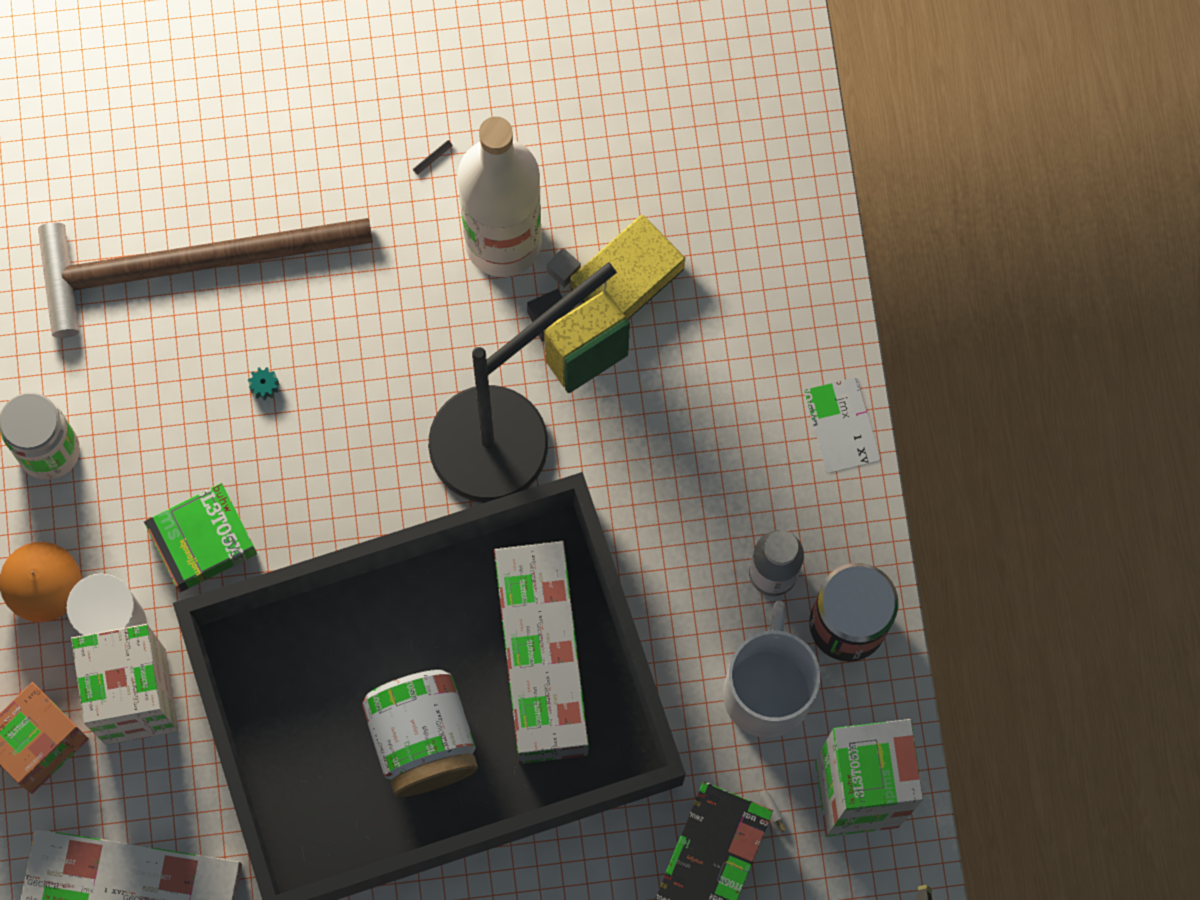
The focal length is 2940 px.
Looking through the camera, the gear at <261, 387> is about 2.83 m away.
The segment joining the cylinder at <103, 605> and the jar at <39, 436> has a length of 0.17 m.
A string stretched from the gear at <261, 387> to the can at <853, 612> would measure 0.61 m.
